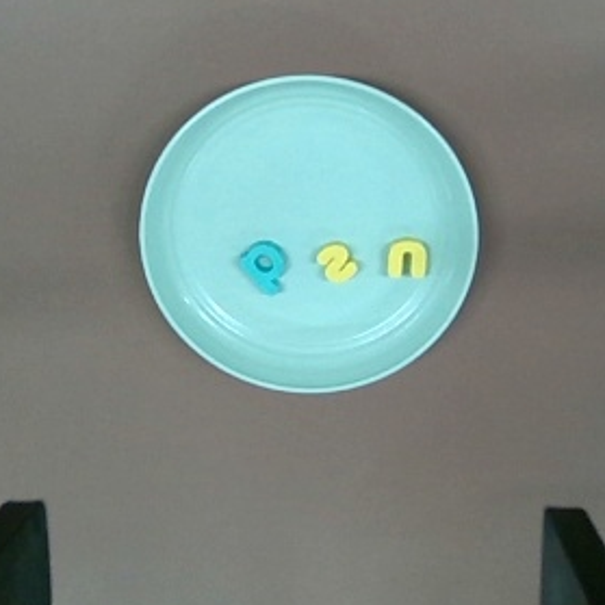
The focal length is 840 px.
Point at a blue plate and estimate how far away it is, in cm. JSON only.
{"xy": [313, 222], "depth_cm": 51.2}
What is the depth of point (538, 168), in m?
0.506
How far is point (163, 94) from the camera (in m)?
0.490
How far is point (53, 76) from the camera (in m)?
0.487
